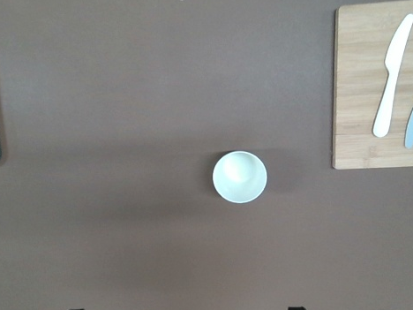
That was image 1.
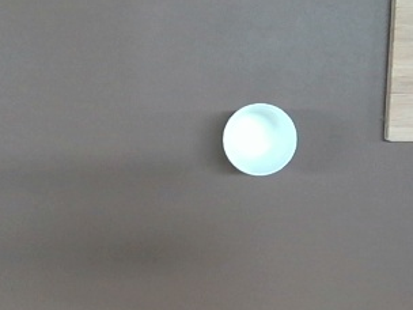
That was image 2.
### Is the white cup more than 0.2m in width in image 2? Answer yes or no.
No

